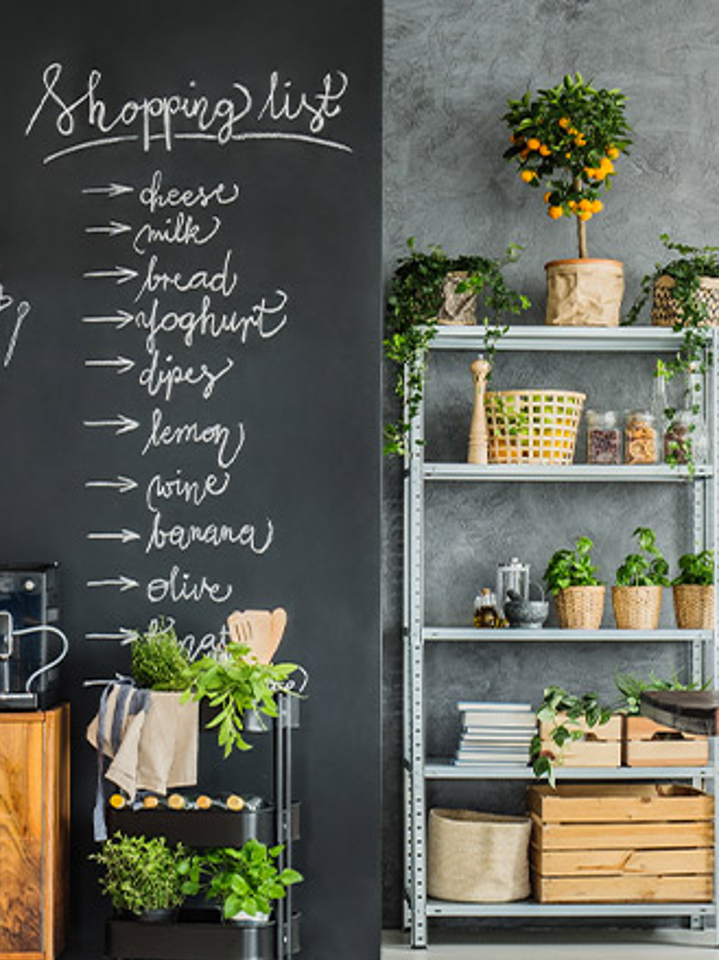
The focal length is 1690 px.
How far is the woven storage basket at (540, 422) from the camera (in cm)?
544.9
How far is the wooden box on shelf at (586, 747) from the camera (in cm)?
547.7
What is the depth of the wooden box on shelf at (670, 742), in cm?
552.0
